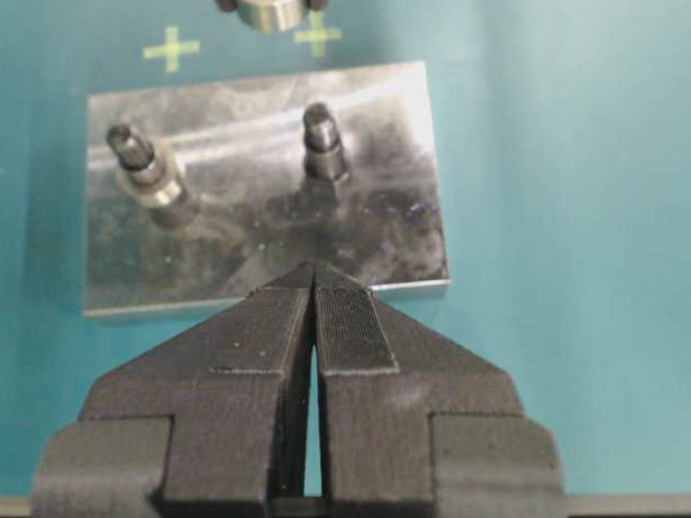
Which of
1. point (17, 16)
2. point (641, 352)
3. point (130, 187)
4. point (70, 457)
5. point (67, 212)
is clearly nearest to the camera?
point (70, 457)

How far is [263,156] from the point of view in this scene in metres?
0.299

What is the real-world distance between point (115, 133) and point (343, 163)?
8.6 centimetres

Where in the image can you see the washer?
(270, 9)

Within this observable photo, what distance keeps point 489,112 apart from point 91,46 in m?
0.194

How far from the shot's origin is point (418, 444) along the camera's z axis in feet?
0.246

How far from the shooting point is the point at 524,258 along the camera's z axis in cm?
30.5

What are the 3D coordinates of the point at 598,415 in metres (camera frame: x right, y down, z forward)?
(0.101, 0.063, 0.286)

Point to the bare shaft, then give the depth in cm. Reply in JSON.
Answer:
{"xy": [322, 142], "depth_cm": 25.1}

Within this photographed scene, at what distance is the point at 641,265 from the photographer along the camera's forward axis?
0.301 metres

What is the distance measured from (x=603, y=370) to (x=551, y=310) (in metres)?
0.032

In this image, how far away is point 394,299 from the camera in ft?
0.986

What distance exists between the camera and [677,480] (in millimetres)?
278

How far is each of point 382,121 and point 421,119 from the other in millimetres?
16

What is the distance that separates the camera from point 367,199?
29.2 centimetres

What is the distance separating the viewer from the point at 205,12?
34.4cm

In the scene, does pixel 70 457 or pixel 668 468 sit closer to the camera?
pixel 70 457

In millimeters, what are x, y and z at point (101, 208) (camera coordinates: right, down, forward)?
(-103, -21, 297)

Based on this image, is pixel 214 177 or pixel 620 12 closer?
pixel 214 177
